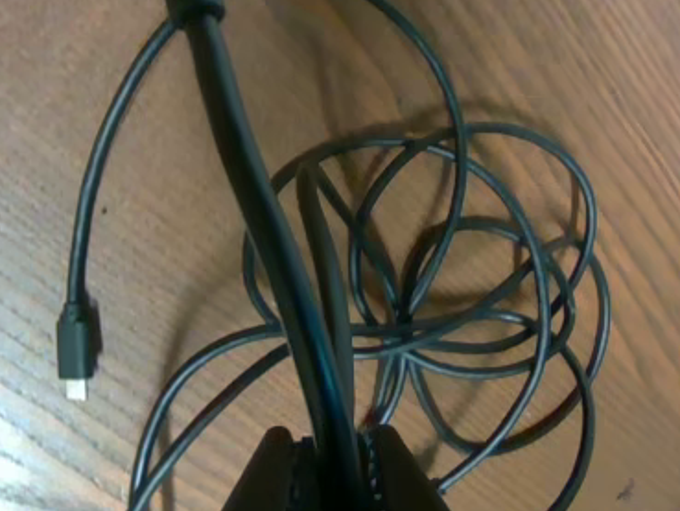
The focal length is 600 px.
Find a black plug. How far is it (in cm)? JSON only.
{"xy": [80, 334], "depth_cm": 20.3}
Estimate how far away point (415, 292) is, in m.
0.250
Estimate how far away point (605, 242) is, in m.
0.295
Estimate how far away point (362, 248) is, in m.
0.244
